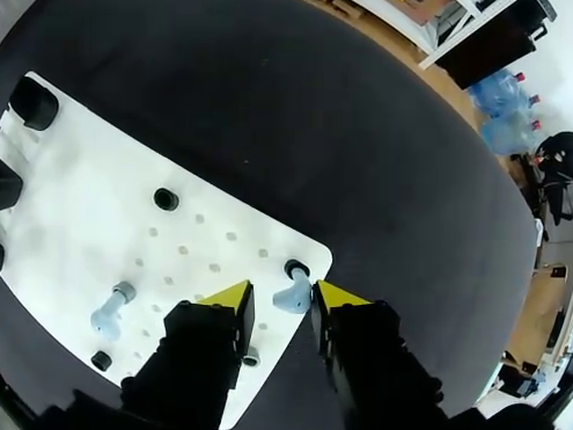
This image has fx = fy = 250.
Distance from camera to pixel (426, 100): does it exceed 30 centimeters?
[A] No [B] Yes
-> A
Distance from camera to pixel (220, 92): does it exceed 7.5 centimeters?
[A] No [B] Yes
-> B
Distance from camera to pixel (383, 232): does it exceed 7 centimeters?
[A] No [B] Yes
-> B
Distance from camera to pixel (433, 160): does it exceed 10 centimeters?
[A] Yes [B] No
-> A
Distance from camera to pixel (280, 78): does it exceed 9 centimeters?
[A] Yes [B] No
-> A
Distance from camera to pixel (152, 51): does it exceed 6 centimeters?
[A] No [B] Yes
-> B
